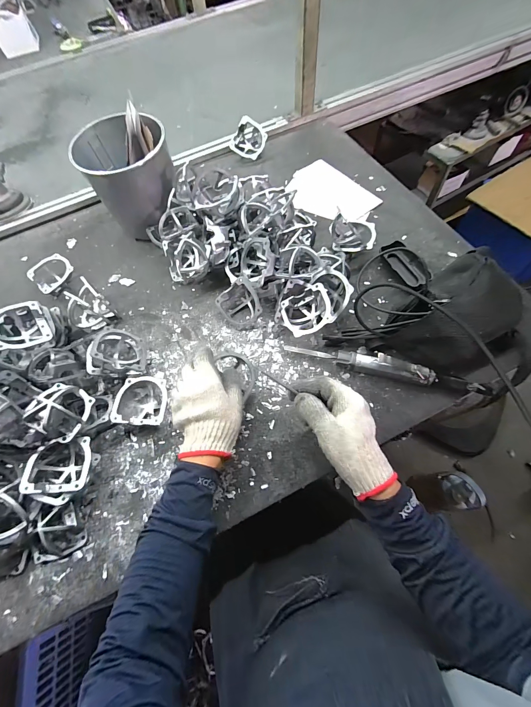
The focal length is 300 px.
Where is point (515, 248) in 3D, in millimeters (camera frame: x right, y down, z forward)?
(1224, -515, 1452)

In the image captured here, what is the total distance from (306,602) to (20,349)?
59.4cm

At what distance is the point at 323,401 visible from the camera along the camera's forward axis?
38.6cm

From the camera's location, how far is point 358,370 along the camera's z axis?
0.50 metres

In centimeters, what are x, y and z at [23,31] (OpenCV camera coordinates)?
(-94.0, -125.1, 114.9)

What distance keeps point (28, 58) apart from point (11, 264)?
1.18 meters

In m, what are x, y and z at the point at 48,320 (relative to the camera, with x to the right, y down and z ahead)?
(-0.384, -0.058, 0.524)

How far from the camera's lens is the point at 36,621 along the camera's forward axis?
398mm

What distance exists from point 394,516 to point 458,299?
1.142ft

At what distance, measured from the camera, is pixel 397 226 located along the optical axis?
2.159ft

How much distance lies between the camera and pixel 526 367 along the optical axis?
0.51 metres

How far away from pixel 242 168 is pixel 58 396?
0.69 metres

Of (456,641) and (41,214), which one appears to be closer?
(456,641)

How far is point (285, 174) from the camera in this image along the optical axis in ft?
2.44

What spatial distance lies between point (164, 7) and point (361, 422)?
2694 mm

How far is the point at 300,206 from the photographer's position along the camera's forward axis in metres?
0.70

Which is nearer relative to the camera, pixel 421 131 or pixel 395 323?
pixel 395 323

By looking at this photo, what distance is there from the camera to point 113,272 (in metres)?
0.66

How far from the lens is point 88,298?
60.8cm

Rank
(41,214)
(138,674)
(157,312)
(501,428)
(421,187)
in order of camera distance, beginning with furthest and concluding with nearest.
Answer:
1. (421,187)
2. (501,428)
3. (41,214)
4. (157,312)
5. (138,674)

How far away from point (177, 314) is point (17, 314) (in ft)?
0.87

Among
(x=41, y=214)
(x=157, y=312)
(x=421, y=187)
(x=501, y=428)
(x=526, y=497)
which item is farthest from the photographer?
(x=421, y=187)
